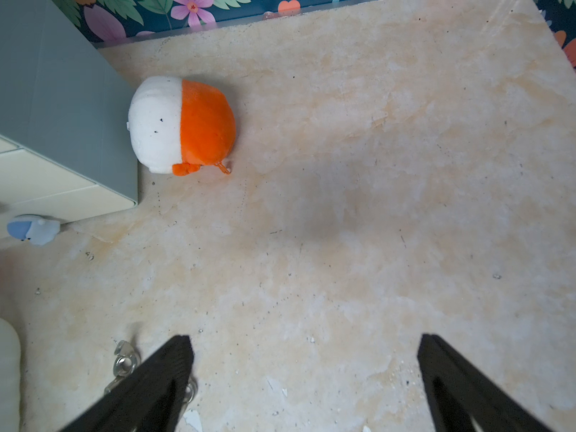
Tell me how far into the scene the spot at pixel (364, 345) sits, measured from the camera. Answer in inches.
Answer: Around 8 inches.
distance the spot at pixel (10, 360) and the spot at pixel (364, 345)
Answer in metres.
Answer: Looks like 0.31 metres.
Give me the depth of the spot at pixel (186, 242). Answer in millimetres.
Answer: Roughly 246 millimetres.
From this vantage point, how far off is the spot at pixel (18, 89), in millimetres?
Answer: Depth: 154 millimetres.
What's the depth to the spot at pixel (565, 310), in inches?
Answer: 8 inches, roughly.
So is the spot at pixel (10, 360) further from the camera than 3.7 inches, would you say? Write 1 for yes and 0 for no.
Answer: 1
